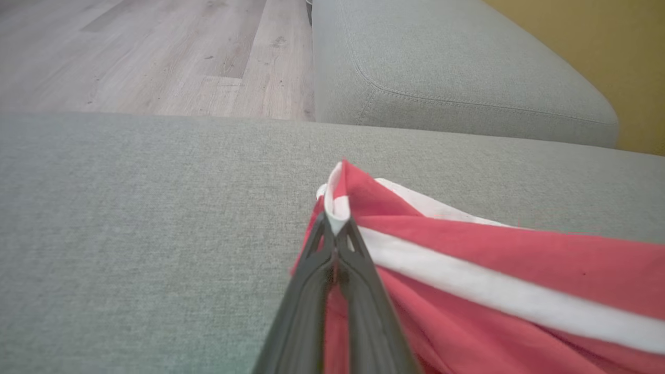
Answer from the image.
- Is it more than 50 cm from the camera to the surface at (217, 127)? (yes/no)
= no
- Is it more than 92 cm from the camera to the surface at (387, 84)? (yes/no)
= no
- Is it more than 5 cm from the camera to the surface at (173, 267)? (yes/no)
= yes
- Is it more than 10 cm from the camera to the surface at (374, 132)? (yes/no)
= yes
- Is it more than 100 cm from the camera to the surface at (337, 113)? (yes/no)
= no
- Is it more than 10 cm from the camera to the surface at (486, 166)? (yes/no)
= yes
